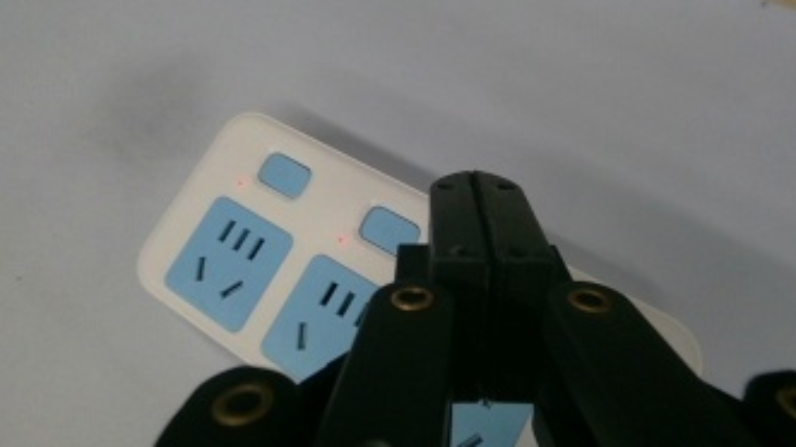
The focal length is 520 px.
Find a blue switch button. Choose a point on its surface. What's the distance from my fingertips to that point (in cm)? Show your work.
Where the fingertips would meet: at (458, 205), depth: about 11.2 cm
Blue switch button: at (388, 229), depth: about 15.9 cm
Forward = object depth - fingertip depth = 15.9 - 11.2 = 4.7 cm
Right of the fingertips: about -1.8 cm
Down from the fingertips: about 1.0 cm
Total distance = sqrt(forward^2 + right^2 + down^2) = sqrt(4.7^2 + (-1.8)^2 + 1.0^2) = 5.1 cm
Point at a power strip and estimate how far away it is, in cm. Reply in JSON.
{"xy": [282, 229], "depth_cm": 16.5}
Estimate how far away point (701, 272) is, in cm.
16.7
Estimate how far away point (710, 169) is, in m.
0.176
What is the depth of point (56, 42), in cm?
25.5
